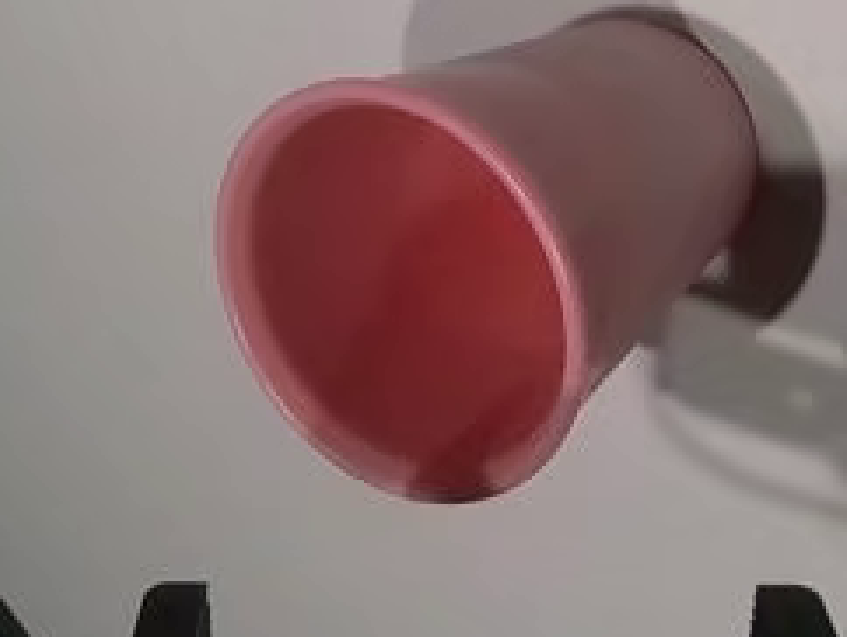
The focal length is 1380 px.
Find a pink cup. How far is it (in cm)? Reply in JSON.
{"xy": [463, 236], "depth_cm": 26.2}
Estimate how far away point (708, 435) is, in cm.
28.1
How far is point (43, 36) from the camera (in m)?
0.364
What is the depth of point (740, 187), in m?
0.249
